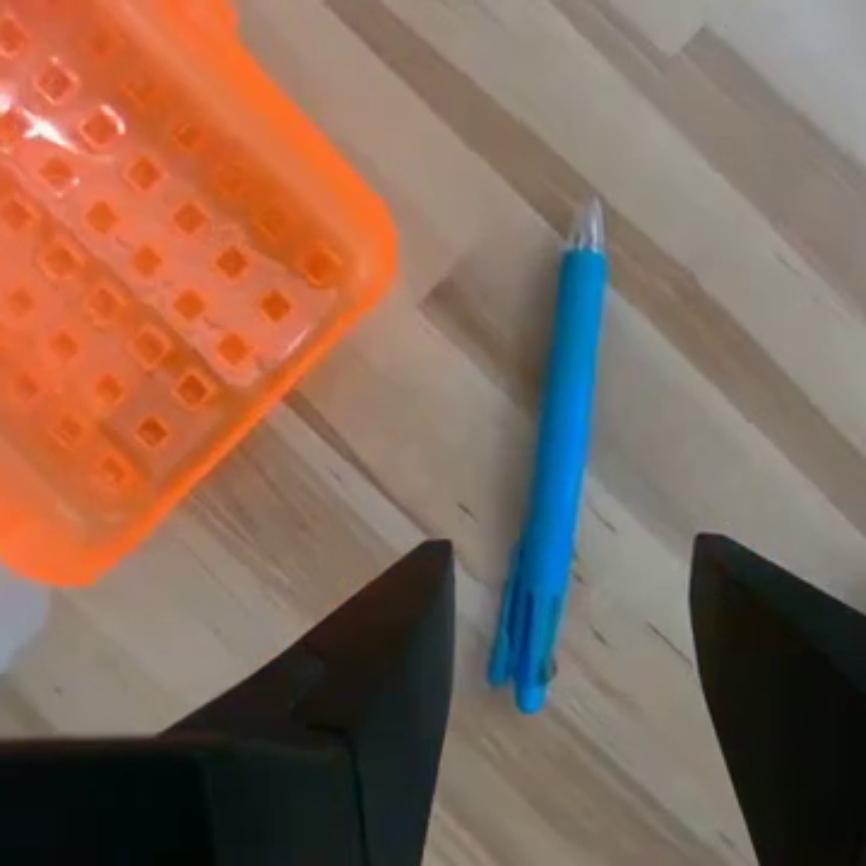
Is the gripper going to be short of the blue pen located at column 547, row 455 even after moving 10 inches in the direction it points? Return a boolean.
False

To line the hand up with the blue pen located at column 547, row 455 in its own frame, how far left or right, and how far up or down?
Right by 0.1 inches; down by 1.0 inches

